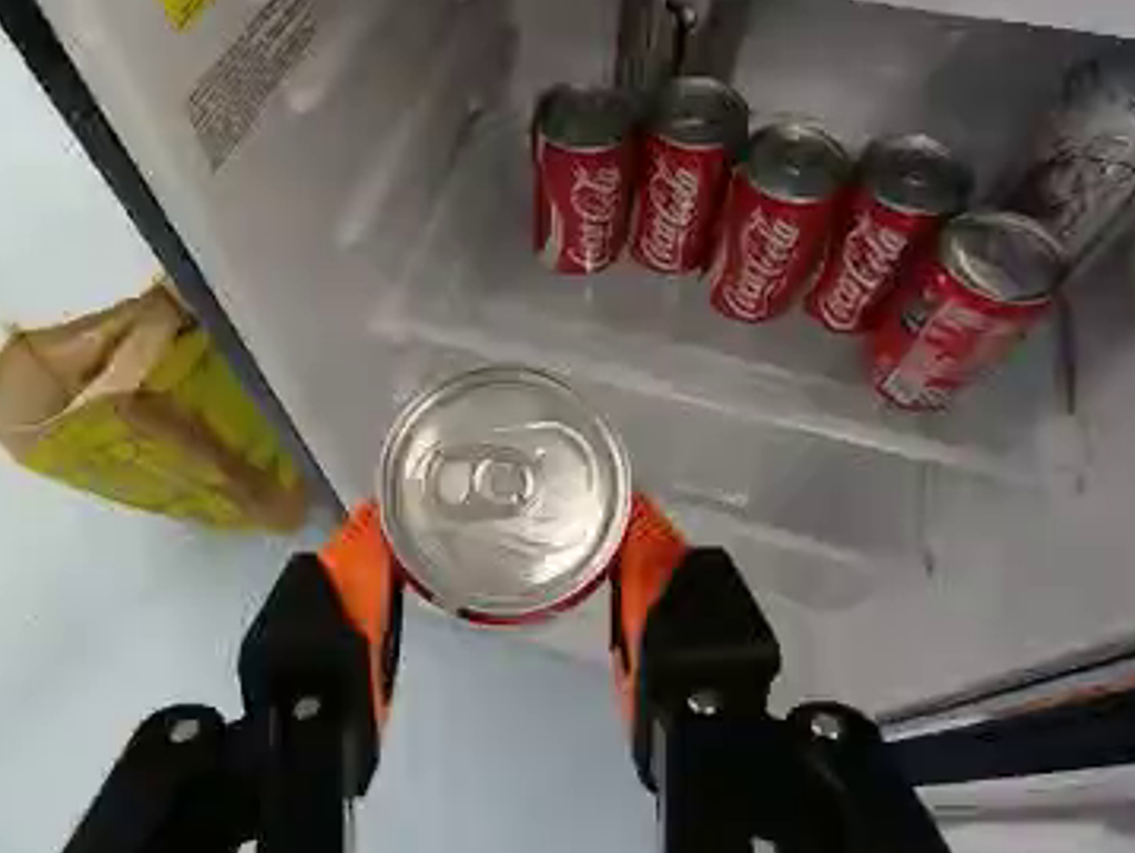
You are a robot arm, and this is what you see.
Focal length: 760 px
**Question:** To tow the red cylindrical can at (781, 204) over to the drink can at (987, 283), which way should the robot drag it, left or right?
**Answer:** Right

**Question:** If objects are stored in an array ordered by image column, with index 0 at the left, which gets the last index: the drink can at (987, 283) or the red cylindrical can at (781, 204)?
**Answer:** The drink can

